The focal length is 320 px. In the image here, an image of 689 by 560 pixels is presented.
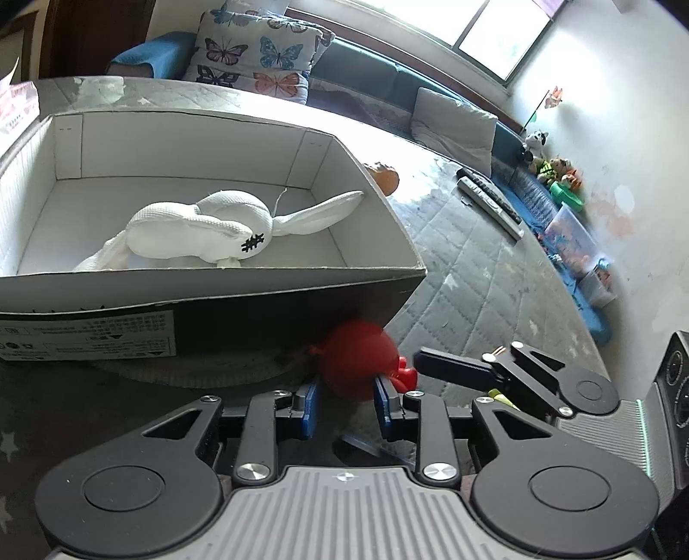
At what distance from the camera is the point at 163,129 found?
0.688ft

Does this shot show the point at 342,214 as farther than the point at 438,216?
No

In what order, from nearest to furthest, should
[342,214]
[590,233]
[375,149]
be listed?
1. [342,214]
2. [375,149]
3. [590,233]

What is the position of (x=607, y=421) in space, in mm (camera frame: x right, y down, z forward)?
(138, 63, 119)

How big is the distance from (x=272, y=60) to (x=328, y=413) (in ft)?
5.095

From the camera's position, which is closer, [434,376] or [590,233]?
[434,376]

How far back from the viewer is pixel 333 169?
0.289 m

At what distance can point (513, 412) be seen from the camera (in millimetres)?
83

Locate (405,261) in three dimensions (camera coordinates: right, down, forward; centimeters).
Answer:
(3.9, -2.7, 20.9)

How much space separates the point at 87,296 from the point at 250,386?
0.110 metres

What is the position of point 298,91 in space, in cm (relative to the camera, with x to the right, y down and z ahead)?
(-22.8, -98.4, 124.4)

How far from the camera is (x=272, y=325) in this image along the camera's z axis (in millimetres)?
166

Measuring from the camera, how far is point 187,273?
11.8 centimetres

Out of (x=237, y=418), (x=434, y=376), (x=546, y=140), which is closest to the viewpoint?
(x=237, y=418)

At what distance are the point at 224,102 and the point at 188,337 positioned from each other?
16.50 inches

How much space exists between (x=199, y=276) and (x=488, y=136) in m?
2.135

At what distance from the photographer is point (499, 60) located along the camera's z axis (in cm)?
207.4

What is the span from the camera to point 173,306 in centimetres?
11.6

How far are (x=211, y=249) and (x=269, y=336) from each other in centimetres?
6.2

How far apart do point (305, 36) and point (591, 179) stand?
6.473 ft

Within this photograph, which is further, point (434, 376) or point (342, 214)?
point (342, 214)

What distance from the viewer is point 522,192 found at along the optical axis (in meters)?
1.938

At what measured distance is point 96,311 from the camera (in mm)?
97
